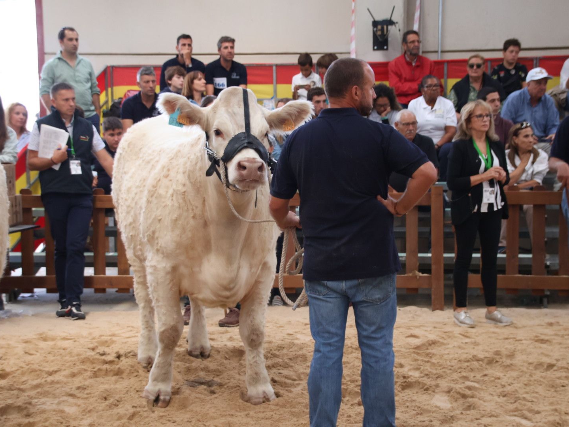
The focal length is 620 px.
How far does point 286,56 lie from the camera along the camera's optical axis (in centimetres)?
1311

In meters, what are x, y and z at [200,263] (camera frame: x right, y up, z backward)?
(-0.54, -0.32, -4.04)

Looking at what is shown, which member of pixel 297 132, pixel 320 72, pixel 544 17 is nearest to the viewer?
pixel 297 132

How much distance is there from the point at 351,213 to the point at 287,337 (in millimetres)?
2926

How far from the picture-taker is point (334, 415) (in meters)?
2.99

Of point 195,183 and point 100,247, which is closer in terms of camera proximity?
point 195,183

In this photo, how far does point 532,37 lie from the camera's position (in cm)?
1245

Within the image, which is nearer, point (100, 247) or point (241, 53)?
point (100, 247)

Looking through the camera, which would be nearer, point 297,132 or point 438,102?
point 297,132

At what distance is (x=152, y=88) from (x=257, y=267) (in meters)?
4.93

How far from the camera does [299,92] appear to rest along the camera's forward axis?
9.76 meters

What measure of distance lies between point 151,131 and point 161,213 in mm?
1414

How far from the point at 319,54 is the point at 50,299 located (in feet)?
25.7

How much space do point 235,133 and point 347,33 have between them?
32.4 ft

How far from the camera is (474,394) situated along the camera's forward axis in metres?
4.13

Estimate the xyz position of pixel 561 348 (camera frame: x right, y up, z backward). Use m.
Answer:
(2.29, -1.12, -5.09)

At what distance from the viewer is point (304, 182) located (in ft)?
9.96

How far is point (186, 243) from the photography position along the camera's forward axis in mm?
4013

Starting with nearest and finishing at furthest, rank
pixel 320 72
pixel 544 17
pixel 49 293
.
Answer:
pixel 49 293 < pixel 320 72 < pixel 544 17

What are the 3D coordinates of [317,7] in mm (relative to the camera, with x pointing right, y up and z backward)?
(702, 4329, -12999)

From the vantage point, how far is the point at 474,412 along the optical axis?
3826 millimetres

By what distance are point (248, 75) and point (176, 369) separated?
8.25 m

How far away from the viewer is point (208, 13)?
43.3 feet
